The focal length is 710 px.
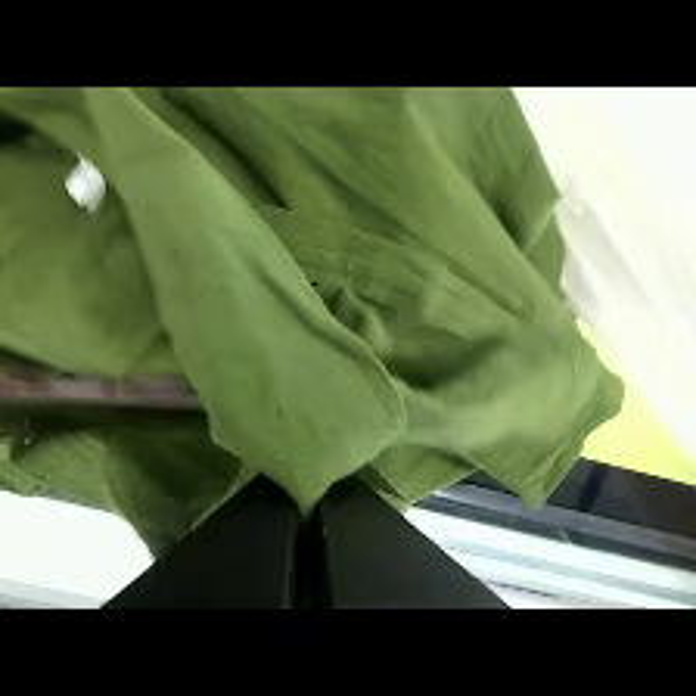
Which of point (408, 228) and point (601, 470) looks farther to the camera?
point (601, 470)

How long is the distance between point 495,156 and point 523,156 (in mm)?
13

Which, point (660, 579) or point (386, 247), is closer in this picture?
point (386, 247)

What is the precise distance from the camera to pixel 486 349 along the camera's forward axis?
0.355 metres

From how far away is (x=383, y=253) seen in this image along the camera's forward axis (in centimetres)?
32.3

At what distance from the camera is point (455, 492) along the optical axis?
1.535ft

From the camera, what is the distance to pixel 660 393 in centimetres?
43.3

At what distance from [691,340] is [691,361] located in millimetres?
14

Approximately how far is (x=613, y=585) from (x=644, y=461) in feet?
0.313

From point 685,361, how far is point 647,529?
0.119 metres

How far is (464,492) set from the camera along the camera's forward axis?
46.7 centimetres

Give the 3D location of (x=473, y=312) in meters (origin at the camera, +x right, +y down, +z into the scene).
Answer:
(0.082, -0.035, 0.340)

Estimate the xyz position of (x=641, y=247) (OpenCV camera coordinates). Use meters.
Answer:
(0.189, -0.077, 0.399)

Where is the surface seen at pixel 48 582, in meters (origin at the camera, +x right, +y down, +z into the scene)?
(-0.178, 0.138, 0.500)

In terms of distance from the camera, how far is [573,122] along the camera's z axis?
0.373m

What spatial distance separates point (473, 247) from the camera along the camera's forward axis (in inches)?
13.01

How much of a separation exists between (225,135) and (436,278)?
11.9 centimetres

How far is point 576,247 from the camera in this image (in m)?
0.396

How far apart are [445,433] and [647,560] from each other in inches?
8.14

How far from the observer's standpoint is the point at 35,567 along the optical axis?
49.7 cm
